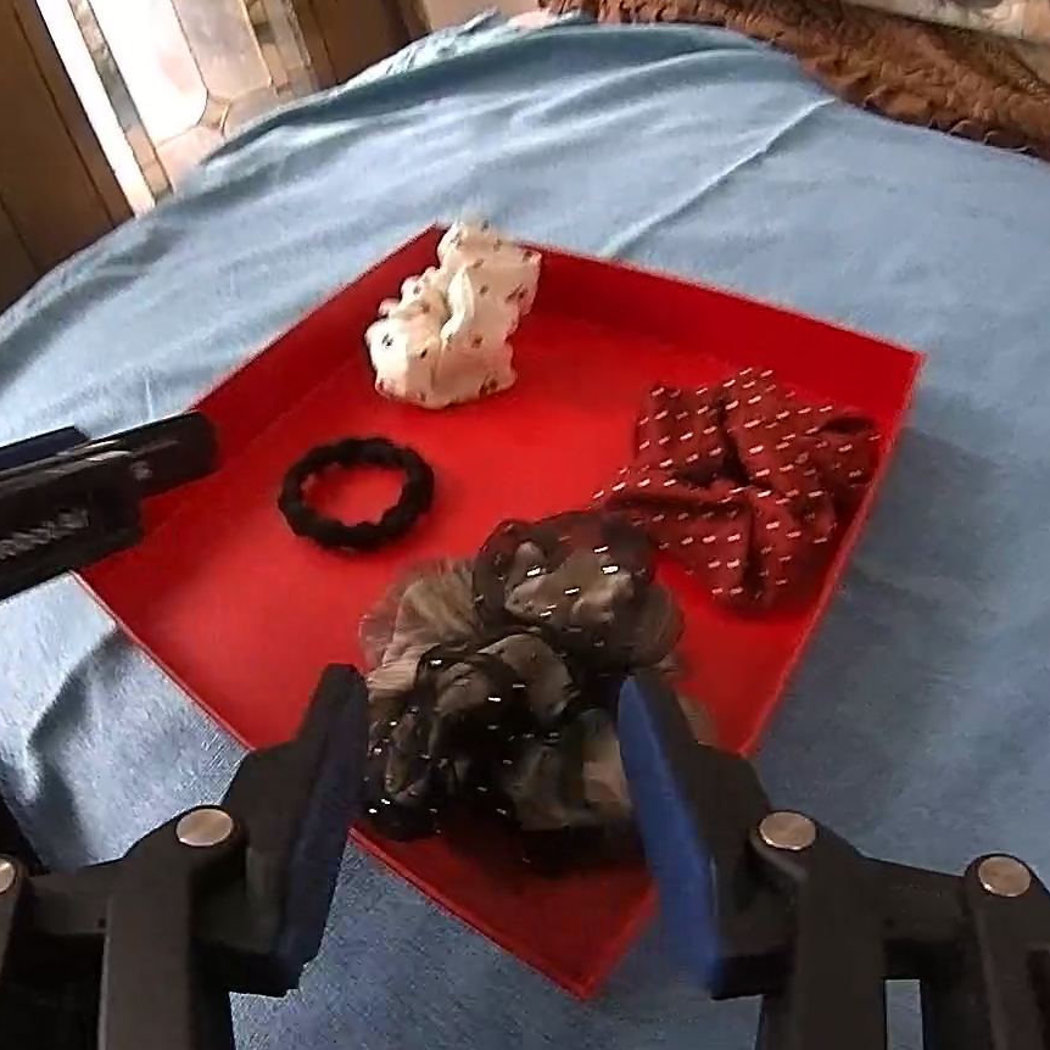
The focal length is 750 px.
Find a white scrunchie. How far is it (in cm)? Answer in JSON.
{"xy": [462, 333], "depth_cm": 27.6}
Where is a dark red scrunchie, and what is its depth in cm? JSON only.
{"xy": [748, 491], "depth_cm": 21.4}
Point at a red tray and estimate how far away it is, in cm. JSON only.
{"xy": [261, 613], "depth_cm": 24.6}
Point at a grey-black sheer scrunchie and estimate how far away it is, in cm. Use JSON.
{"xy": [529, 625], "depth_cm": 17.6}
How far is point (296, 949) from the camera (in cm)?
6.7
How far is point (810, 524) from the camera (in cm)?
20.2
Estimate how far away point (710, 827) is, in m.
0.078
